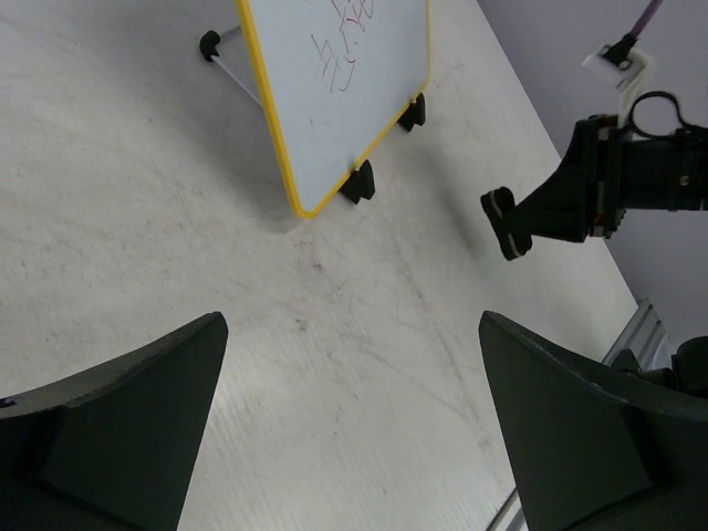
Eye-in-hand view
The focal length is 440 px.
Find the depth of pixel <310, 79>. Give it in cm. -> 27.6 centimetres
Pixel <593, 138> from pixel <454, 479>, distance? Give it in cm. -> 28.8 centimetres
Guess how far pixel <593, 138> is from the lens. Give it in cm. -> 34.0 centimetres
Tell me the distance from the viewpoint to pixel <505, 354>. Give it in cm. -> 12.7 centimetres
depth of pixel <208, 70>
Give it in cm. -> 32.7 centimetres
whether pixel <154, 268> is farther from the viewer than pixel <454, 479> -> no
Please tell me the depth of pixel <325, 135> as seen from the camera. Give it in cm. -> 30.5 centimetres
